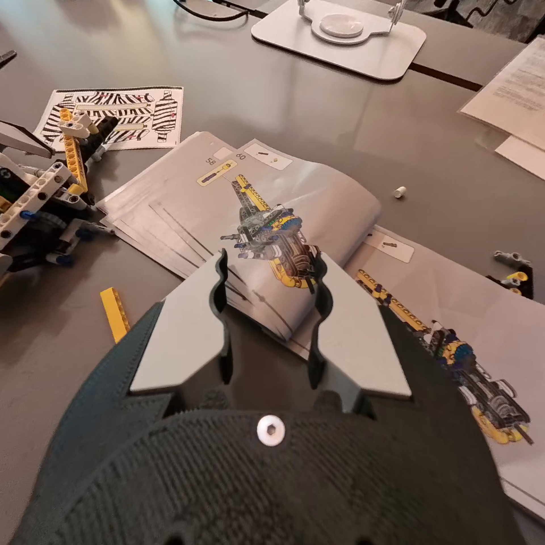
Give the depth of the spot at pixel column 271, row 17 relative to the camera. Answer in cm.
34.6
Give the depth of the spot at pixel column 172, row 248 relative to the camera. Answer in cm.
18.0
Give the depth of the spot at pixel column 371, row 310 relative to the camera. Answer in cm.
8.8
